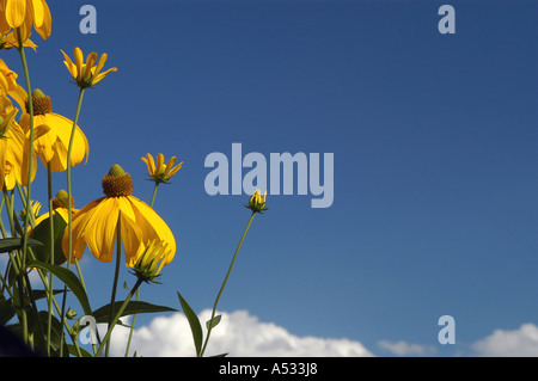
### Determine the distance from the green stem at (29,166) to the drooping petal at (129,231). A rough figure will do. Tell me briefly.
Straight line: 9 centimeters.

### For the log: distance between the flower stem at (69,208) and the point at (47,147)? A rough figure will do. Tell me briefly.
~12 centimeters

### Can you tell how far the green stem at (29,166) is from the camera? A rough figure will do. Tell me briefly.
About 60 centimeters.

